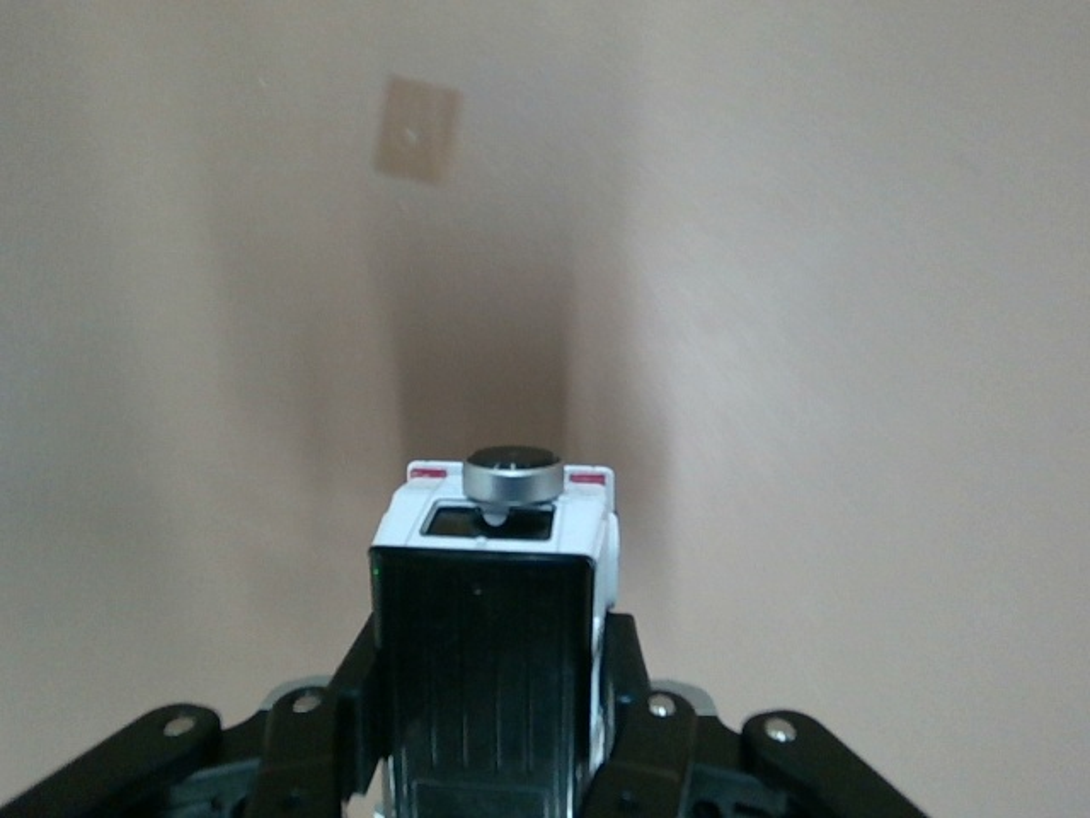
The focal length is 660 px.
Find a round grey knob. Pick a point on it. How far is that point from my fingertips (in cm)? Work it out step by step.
Where the fingertips would meet: at (505, 651), depth: about 16.4 cm
Round grey knob: at (501, 476), depth: about 13.5 cm
Ahead = object depth - fingertip depth = 13.5 - 16.4 = -2.9 cm
Right of the fingertips: about 0.1 cm
Down from the fingertips: about -4.7 cm
Straight-line distance = sqrt(ahead^2 + right^2 + down^2) = sqrt((-2.9)^2 + 0.1^2 + (-4.7)^2) = 5.5 cm
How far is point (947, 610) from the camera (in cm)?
22.3
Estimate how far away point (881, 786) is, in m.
0.10
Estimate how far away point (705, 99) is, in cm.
19.8
